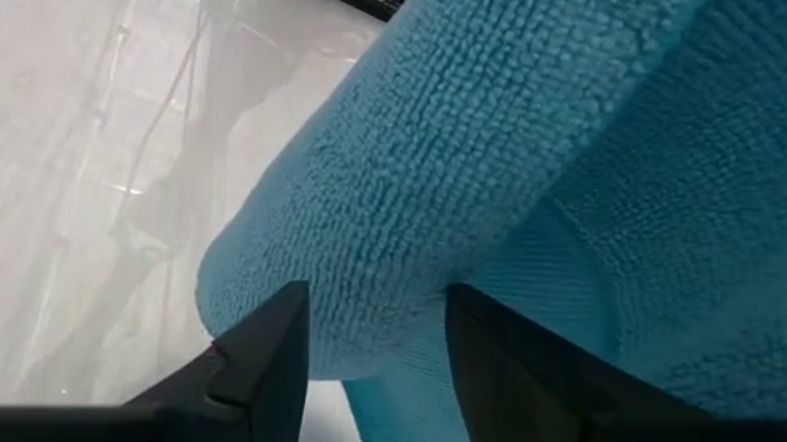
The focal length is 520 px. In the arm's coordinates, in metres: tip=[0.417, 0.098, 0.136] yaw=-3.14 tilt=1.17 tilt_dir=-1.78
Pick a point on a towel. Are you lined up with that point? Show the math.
Towel: pixel (347, 242)
Where the gripper would land if lowered straight down: (383, 297)
Offset right in the image ~ -0.012 m
Offset up in the image ~ 0.007 m
Image right, in the arm's axes = (cos(yaw), sin(yaw)) = (cos(-3.14), sin(-3.14)) = (-1.000, -0.002)
Image up, in the arm's axes = (-sin(yaw), cos(yaw)) = (0.002, -1.000)
Move = offset right * image right + offset up * image up = -0.012 * (-1.000, -0.002) + 0.007 * (0.002, -1.000) = (0.012, -0.007) m
New position = tip + move = (0.417, 0.098) + (0.012, -0.007) = (0.429, 0.091) m
Length of the move = sqrt(0.012**2 + (-0.007)**2) = 0.014 m
Lined up (within 0.02 m)? 0.014 < 0.02, so yes
